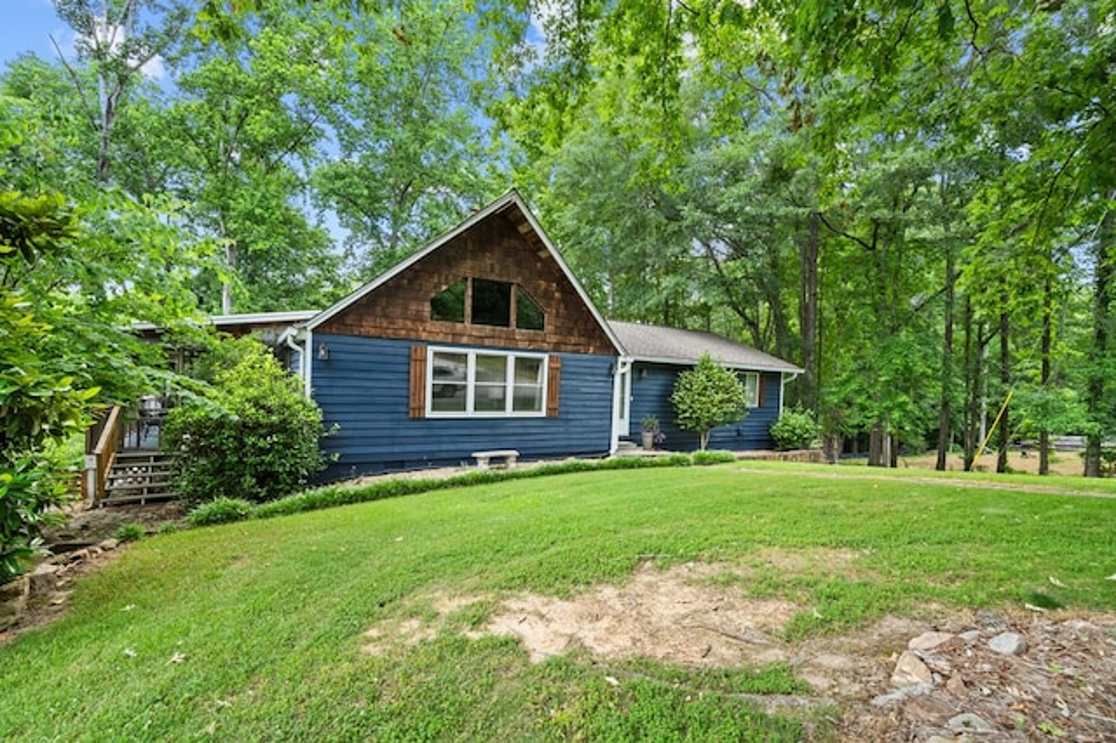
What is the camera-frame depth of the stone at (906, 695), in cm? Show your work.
Opposite edges: (872, 704), (932, 685)
Physical span across the line of sight: about 27.1 cm
Span in pixels = sqrt((932 - 872)^2 + (704 - 685)^2) = 63 px
Focal length: about 500 px
Depth = focal length * physical span / span in pixels = 500 * 27.1 / 63 = 215.1 cm
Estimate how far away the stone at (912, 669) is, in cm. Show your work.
Opposite edges: (891, 674), (932, 674)
Physical span across the line of sight: about 19.0 cm
Span in pixels = 932 - 891 = 41 px
Depth = focal length * physical span / span in pixels = 500 * 19.0 / 41 = 231.7 cm
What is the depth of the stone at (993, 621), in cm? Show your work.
Opposite edges: (976, 620), (1010, 620)
Physical span across the line of sight: about 19.1 cm
Span in pixels = 1010 - 976 = 34 px
Depth = focal length * physical span / span in pixels = 500 * 19.1 / 34 = 280.9 cm
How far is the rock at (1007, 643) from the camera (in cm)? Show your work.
Opposite edges: (988, 646), (1026, 641)
Physical span across the line of sight: about 19.1 cm
Span in pixels = sqrt((1026 - 988)^2 + (646 - 641)^2) = 38 px
Depth = focal length * physical span / span in pixels = 500 * 19.1 / 38 = 251.3 cm
